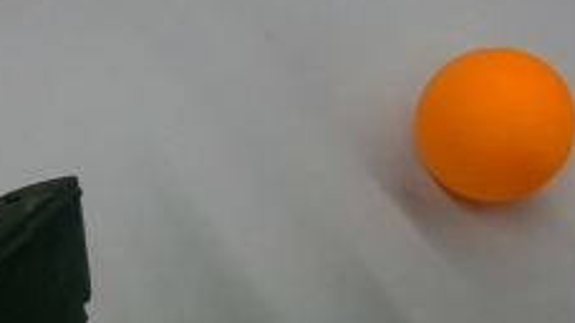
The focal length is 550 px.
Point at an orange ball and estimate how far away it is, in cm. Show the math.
Pixel: (498, 109)
Endpoints: (496, 49), (496, 200)
Size in the image = 200 − 49 = 151 px
Real size ≈ 3.8 cm
Depth = focal length × real size / size in the image = 550 × 3.8 / 151 = 13.8 cm
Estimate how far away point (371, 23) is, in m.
0.18
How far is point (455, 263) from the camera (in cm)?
14.4
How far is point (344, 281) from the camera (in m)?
0.14
